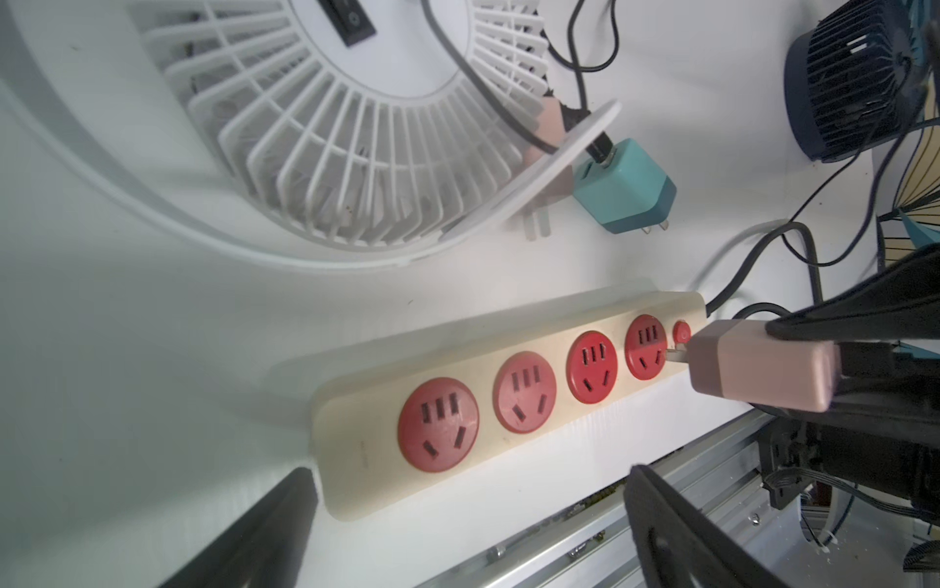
The gripper must shift which way to line up with the cream power strip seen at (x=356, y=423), left or right?
Answer: Left
If the gripper were to line up with the red socket, would it shift left or right?
Answer: Right
How far must the fingertips go to be at the pink USB plug adapter? (in millimeters) No need to be exact.
Answer: 128 mm
Along the line the hand is pointing, how far ahead of the fingertips does the cream power strip lie? (in millimeters) No need to be exact.
Answer: 30 mm
